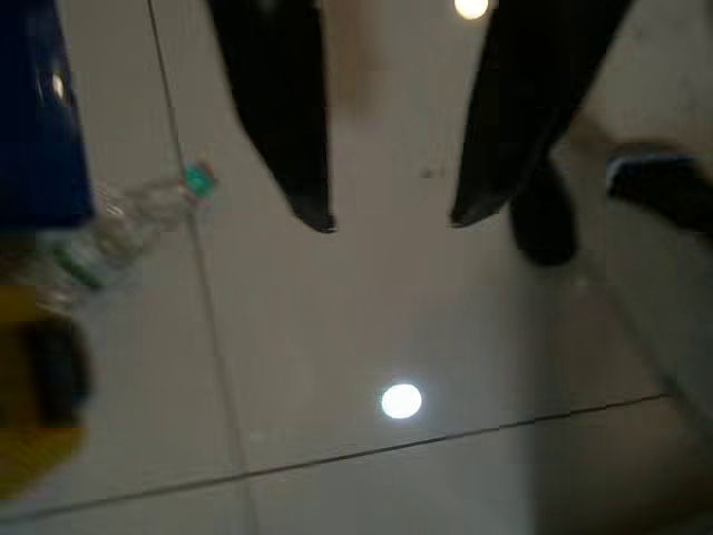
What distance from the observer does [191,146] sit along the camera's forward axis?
17.03 inches

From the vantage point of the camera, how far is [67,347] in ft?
1.369

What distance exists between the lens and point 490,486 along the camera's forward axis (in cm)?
43.4

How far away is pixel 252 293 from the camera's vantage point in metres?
0.435

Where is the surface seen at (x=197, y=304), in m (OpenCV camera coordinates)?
(-0.157, 0.030, 0.434)

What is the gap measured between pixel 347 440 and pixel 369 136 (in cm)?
29.8

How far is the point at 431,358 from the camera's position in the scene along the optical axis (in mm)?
434

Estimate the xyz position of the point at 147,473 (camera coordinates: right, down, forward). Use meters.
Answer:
(-0.208, 0.197, 0.436)

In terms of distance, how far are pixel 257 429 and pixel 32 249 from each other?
11.04 inches

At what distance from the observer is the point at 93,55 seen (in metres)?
0.438

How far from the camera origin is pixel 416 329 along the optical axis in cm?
43.4

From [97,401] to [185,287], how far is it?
0.474 ft

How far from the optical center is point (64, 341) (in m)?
0.417

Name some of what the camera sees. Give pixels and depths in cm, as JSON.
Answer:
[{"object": "tiled floor", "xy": [367, 447], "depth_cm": 43.6}]

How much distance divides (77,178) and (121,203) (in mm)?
68
